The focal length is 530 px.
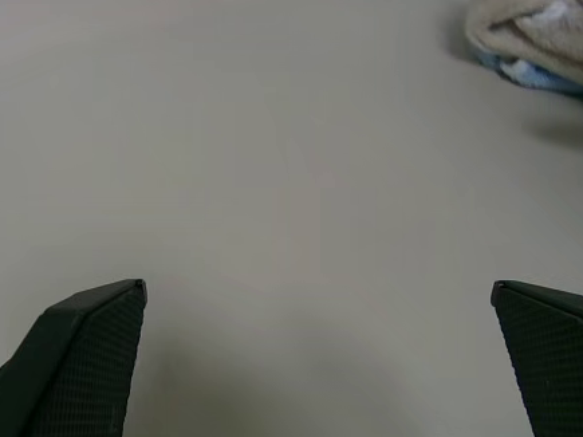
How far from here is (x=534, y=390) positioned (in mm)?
90

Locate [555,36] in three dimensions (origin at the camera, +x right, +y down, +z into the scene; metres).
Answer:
(0.162, -0.112, 0.340)

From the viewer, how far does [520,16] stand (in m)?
0.35

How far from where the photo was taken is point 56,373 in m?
0.06

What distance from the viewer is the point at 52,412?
61mm

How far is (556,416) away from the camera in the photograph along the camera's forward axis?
0.08 meters

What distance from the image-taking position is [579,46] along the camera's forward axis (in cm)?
33.6

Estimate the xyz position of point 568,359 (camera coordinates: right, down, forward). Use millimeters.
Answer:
(42, 21, 80)

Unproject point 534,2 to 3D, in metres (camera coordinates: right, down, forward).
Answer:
(0.149, -0.133, 0.341)

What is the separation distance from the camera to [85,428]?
0.07 m

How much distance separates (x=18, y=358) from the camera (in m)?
0.07

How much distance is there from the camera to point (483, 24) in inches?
14.27
